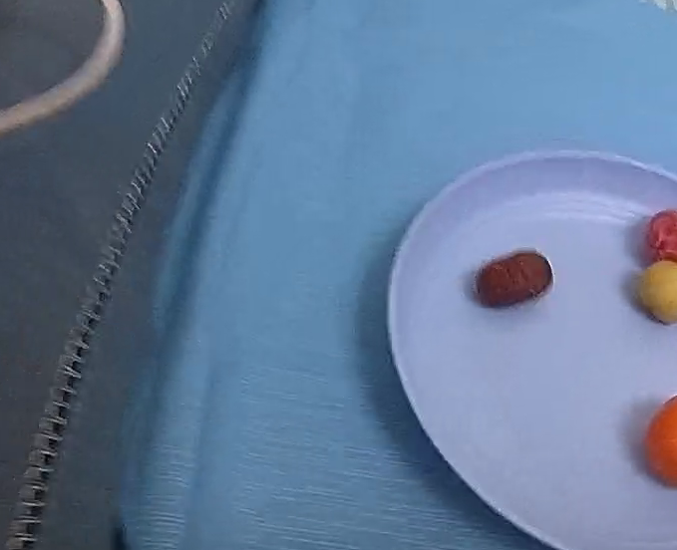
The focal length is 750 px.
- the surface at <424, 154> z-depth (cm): 37
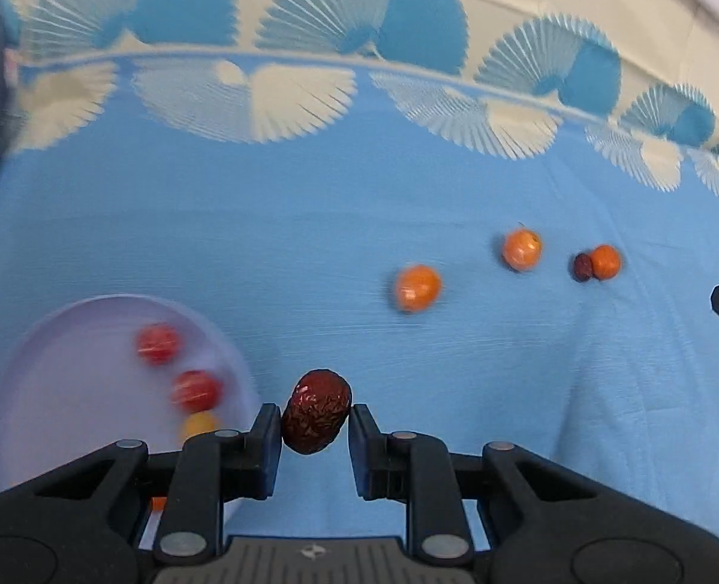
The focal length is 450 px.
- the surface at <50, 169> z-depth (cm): 38
